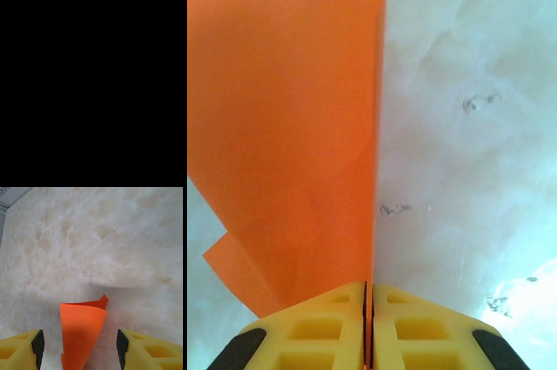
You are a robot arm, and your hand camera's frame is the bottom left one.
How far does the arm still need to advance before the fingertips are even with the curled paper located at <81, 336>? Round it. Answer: 9 cm
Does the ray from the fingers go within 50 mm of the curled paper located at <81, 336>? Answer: no
